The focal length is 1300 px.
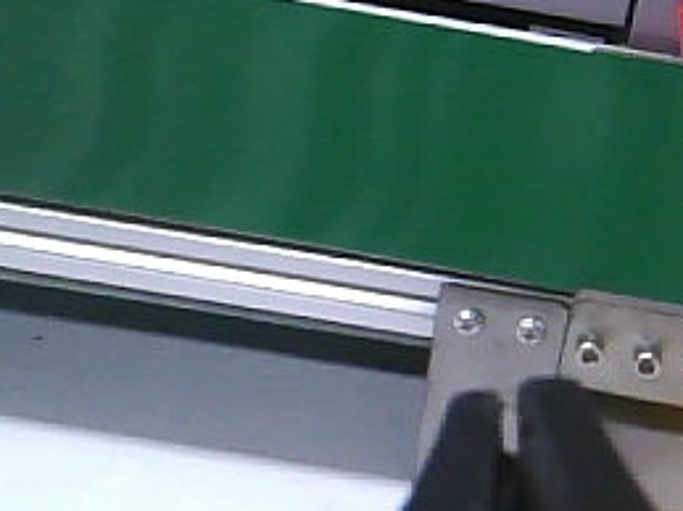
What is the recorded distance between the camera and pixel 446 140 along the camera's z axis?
15.20 inches

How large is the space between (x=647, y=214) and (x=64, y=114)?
16.8 centimetres

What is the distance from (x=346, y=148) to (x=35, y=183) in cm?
8.5

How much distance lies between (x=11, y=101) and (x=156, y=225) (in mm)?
75

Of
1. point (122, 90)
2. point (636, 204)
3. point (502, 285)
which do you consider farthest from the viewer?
point (122, 90)

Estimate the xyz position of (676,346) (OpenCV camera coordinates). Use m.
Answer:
(0.084, 0.023, 0.323)

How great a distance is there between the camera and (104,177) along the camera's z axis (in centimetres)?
35.4

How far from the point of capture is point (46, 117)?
1.240 feet

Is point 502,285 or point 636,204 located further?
point 636,204

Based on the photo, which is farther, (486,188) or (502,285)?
(486,188)

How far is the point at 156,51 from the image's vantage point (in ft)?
1.374

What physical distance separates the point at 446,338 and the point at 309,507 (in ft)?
0.203

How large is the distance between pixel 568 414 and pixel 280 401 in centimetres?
29.0

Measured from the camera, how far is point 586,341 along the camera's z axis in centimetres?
32.3

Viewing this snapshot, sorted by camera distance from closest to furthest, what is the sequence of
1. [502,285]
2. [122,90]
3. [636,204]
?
[502,285] < [636,204] < [122,90]

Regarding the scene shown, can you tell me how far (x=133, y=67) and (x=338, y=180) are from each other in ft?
0.281

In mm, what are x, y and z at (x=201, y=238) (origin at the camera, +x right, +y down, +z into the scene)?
(-35, -5, 337)

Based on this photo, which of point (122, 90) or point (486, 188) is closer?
point (486, 188)

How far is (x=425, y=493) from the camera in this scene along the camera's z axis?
0.094m

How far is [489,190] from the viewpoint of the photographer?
14.31 inches

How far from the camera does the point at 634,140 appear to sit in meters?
0.396

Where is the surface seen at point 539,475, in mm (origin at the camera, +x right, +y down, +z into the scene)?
(14, 16, 95)

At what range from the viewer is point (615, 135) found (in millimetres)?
398
